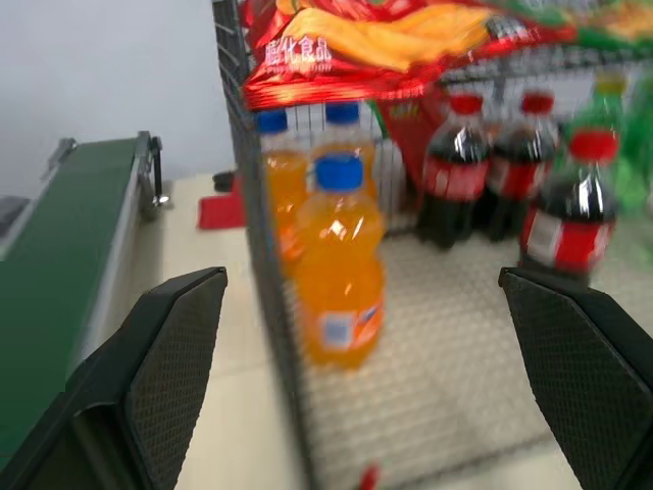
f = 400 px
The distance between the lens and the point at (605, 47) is 203 millimetres.
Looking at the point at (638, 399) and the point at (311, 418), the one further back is the point at (311, 418).
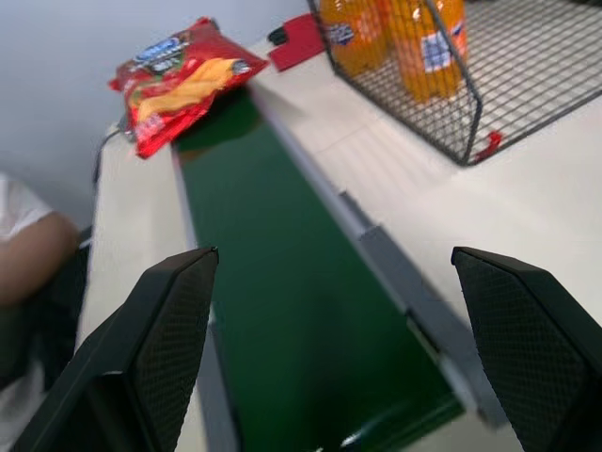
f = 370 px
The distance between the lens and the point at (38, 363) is 545 millimetres.
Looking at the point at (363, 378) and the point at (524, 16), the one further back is the point at (524, 16).
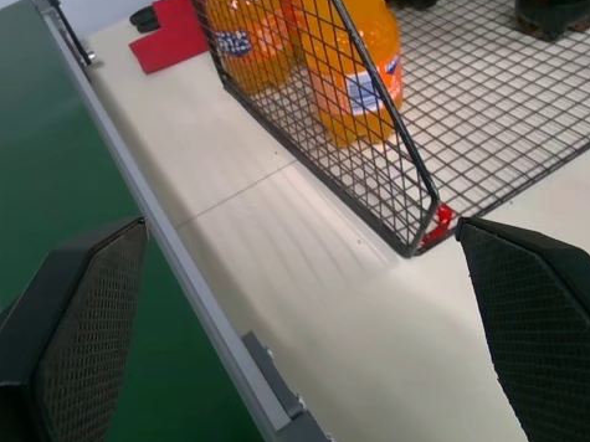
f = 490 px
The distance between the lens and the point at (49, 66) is 377 millimetres.
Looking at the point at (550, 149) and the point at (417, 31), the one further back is the point at (417, 31).
